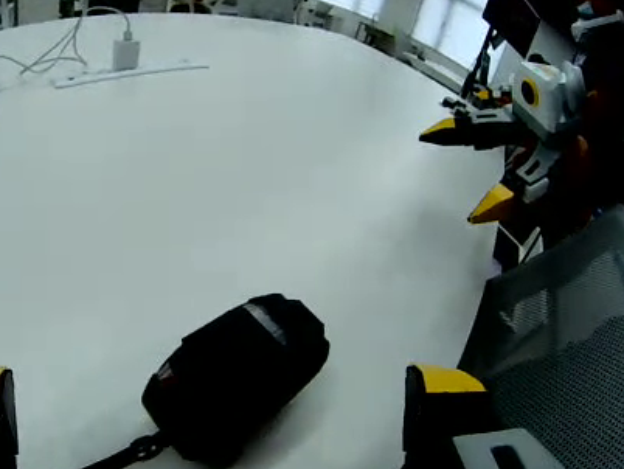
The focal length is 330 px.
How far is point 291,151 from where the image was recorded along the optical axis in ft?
1.304

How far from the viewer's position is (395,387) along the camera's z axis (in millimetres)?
216

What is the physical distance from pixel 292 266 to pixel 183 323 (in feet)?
0.328

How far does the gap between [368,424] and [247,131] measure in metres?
0.349

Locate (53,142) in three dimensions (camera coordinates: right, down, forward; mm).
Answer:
(-260, -94, 253)

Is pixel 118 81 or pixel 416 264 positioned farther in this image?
pixel 118 81

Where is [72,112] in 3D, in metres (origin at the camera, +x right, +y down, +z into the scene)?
(-0.280, -0.147, 0.300)

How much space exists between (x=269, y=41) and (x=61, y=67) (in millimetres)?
691

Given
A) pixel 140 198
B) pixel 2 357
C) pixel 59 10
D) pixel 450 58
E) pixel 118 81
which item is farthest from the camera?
pixel 450 58

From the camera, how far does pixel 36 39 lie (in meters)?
0.453

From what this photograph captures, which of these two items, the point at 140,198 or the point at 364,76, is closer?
the point at 140,198

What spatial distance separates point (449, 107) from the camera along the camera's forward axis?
1075 millimetres

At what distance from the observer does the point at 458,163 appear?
62.8 cm

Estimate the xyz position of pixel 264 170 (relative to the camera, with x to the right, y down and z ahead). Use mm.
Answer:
(-50, -69, 346)

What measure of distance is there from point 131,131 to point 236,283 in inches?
8.83

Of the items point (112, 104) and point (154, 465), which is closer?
point (154, 465)

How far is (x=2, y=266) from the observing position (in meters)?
0.150

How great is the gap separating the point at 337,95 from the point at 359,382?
0.594 m

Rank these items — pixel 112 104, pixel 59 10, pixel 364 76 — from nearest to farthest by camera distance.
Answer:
pixel 112 104 < pixel 364 76 < pixel 59 10

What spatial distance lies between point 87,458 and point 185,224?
0.188 meters

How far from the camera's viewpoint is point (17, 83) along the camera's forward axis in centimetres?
30.8

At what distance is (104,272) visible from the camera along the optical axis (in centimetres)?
18.9

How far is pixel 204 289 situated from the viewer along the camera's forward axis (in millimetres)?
214
